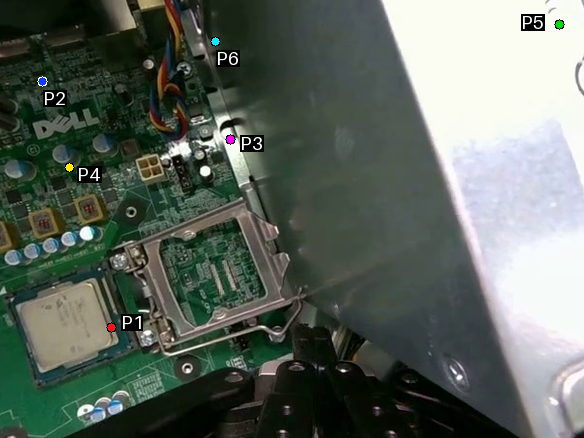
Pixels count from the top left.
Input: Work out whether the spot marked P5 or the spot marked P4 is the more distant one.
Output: spot marked P4
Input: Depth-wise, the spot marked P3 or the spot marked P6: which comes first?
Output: spot marked P6
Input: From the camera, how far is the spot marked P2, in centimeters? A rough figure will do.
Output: 17
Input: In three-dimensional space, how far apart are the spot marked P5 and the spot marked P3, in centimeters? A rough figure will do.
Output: 15
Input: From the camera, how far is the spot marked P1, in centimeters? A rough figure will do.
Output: 16
